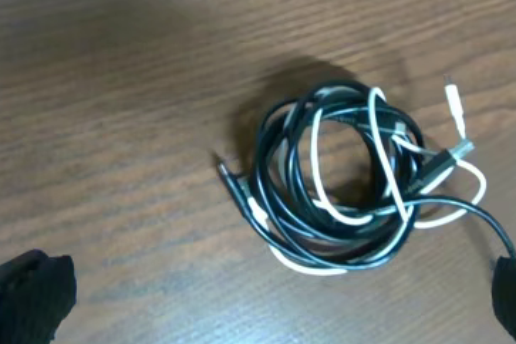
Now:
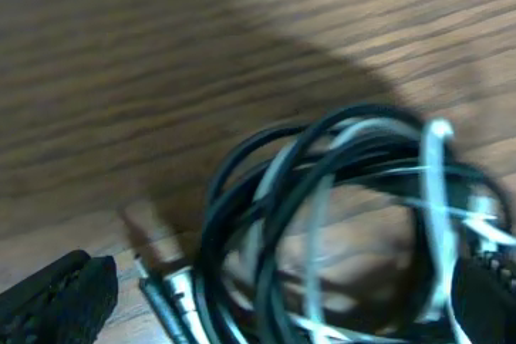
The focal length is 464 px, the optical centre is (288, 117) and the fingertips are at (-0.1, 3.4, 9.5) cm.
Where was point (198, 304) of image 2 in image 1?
[256, 192]
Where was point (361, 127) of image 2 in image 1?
[332, 90]
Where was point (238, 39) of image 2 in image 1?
[262, 51]
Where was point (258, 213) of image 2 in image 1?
[284, 135]
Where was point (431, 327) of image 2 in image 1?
[385, 200]
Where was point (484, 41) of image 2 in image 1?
[408, 49]
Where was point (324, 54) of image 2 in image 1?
[313, 59]
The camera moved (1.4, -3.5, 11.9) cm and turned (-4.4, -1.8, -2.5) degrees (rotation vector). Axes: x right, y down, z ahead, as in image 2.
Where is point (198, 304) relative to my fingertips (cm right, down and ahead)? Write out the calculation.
Match in image 1: (256, 192)
Lens distortion: small
Corrected for the turn = (256, 192) rotated by (4.4, 1.8, 2.5) degrees = (268, 155)
Shift in y = 155 − 304 = -149 px
Pixels from centre = 155 − 117 = 38 px
Depth = (focal length × move down − pixels from centre × move ahead) ÷ shift = (464 × (-3.5) − 38 × 11.9) ÷ (-149) = (-1624 − 452.2) ÷ (-149) = -2076.2 ÷ (-149) = 13.9 cm
Right of the camera = (x − centre x) × depth ÷ focal length = (198 − 288) × 13.9 ÷ 464 = -2.7 cm
Down from the camera = (y − centre y) × depth ÷ focal length = (304 − 117) × 13.9 ÷ 464 = 5.6 cm
Offset = (right, down, depth) − fingertips = (-2.7, 5.6, 13.9) − (-0.1, 3.4, 9.5) = (-2.6, 2.2, 4.4) cm
Between the fingers? no
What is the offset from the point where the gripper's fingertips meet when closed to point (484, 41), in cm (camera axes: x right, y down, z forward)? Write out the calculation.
Match in image 1: (408, 49)
Lens distortion: small
Corrected for the turn = (408, 49) rotated by (4.4, 1.8, 2.5) degrees = (429, 17)
Shift in x = 429 − 484 = -55 px
Pixels from centre = 429 − 288 = 141 px
Depth = (focal length × move right − pixels from centre × move ahead) ÷ shift = (464 × 1.4 − 141 × 11.9) ÷ (-55) = (649.6 − 1677.9) ÷ (-55) = -1028.3 ÷ (-55) = 18.7 cm
Right of the camera = (x − centre x) × depth ÷ focal length = (484 − 288) × 18.7 ÷ 464 = 7.9 cm
Down from the camera = (y − centre y) × depth ÷ focal length = (41 − 117) × 18.7 ÷ 464 = -3.1 cm
Offset = (right, down, depth) − fingertips = (7.9, -3.1, 18.7) − (-0.1, 3.4, 9.5) = (8.0, -6.5, 9.2) cm
Between the fingers? no
